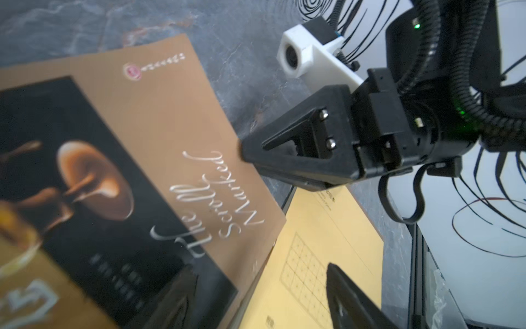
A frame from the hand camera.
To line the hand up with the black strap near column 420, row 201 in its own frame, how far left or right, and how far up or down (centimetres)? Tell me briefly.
Move the gripper 15.4cm to the right and 2.0cm down.
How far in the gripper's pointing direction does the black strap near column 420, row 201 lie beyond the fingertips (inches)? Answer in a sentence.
Along the gripper's pointing direction, the black strap near column 420, row 201 lies ahead of the fingertips by 3.2in.
